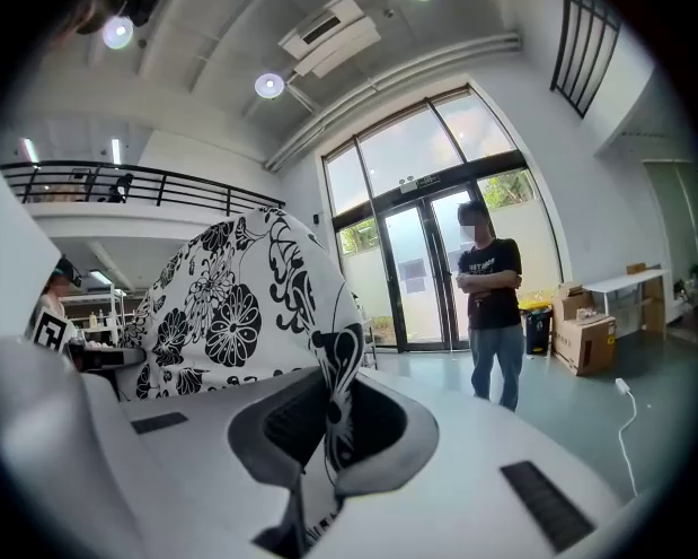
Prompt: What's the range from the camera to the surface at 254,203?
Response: 3.15 m

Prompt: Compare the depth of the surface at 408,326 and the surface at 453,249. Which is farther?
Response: the surface at 408,326

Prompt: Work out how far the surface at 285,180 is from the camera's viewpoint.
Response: 3.77 m

